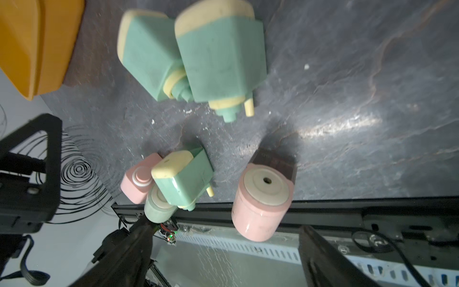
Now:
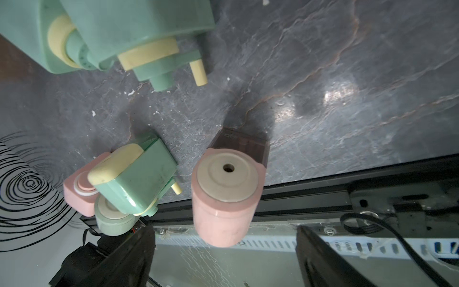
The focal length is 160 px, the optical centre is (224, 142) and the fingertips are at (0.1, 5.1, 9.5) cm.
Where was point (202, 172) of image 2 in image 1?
[248, 180]
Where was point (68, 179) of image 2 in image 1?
[129, 171]
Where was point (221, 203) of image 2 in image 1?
[261, 205]
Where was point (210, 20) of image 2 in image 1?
[265, 75]
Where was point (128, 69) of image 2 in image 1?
[212, 107]
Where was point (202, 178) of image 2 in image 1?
[248, 184]
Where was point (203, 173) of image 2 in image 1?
[248, 181]
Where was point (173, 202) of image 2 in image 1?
[202, 203]
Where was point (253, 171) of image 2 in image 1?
[285, 186]
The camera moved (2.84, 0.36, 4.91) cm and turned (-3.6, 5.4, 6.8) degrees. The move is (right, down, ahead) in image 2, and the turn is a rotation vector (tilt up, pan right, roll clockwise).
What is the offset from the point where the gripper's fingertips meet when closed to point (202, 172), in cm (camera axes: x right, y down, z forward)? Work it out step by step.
In image 1: (248, 180)
Lens distortion: small
Corrected for the turn = (248, 180) rotated by (3.6, -5.4, -6.8) degrees = (236, 167)
Shift in x = 236 - 202 = 34 px
Pixels from centre = 236 - 224 = 12 px
Depth = (focal length · move right - pixels from centre · move ahead) / shift = (160 · 2.84 - 12 · 4.91) / 34 = (454.4 - 58.92) / 34 = 395.48 / 34 = 11.6 cm
Right of the camera ≈ -1.6 cm
Down from the camera ≈ 2.0 cm
From the fingertips = (right, down, depth) - fingertips = (-1.6, 2.0, 11.6) - (0.1, 5.1, 9.5) = (-1.7, -3.1, 2.1) cm
Would the fingertips close on that exact spot? no
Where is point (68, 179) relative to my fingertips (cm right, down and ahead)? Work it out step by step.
In image 1: (129, 171)
Lens distortion: small
Corrected for the turn = (129, 171) rotated by (3.6, -5.4, -6.8) degrees = (113, 175)
Shift in x = 113 - 68 = 45 px
Pixels from centre = 113 - 224 = -111 px
Depth = (focal length · move right - pixels from centre · move ahead) / shift = (160 · 2.84 - (-111) · 4.91) / 45 = (454.4 - (-545.01)) / 45 = 999.41 / 45 = 22.2 cm
Right of the camera ≈ -21.7 cm
Down from the camera ≈ 4.8 cm
From the fingertips = (right, down, depth) - fingertips = (-21.7, 4.8, 22.2) - (0.1, 5.1, 9.5) = (-21.8, -0.3, 12.7) cm
Would the fingertips close on that exact spot? no
